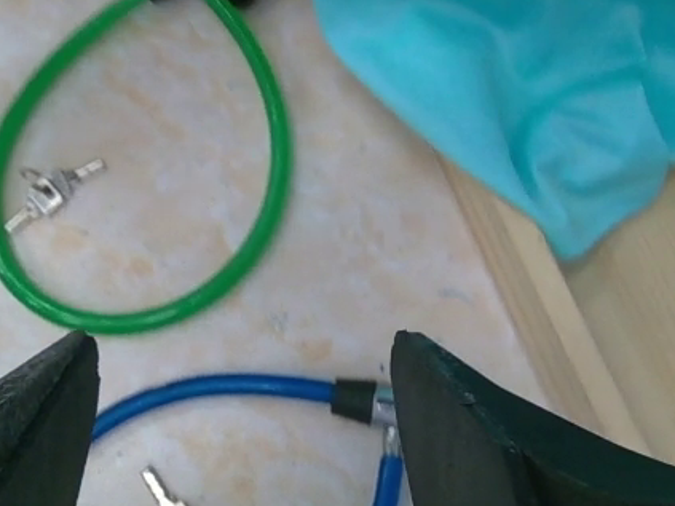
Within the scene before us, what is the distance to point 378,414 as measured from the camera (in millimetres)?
354

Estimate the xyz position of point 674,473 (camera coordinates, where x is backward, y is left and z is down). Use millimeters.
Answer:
(-80, -37, 25)

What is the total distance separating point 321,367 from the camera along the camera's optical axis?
0.382 metres

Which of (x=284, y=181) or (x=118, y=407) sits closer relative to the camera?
(x=118, y=407)

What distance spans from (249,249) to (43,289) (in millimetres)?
123

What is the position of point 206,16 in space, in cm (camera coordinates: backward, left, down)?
(-44.6, 8.6, -15.5)

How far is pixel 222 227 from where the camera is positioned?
40.4 cm

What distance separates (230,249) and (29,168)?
13.8 cm

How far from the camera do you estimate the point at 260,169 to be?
0.416 meters

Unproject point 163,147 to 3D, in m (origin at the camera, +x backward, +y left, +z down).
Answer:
(-0.417, 0.108, -0.065)

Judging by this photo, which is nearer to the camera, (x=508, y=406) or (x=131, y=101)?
(x=508, y=406)

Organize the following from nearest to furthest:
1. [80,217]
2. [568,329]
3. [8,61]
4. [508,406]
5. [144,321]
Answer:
[508,406], [568,329], [144,321], [80,217], [8,61]

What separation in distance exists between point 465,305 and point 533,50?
0.151 metres

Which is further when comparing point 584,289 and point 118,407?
point 584,289

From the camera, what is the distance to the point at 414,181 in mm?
417

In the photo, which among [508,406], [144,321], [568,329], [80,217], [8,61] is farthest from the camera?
[8,61]

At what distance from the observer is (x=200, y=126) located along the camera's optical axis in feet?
1.386

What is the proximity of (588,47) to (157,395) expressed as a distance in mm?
308

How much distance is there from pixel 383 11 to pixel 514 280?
0.525 feet

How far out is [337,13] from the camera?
1.234ft

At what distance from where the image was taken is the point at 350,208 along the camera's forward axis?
0.410 m

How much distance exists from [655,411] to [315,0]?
11.11 inches

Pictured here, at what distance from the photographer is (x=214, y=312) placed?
0.388 m
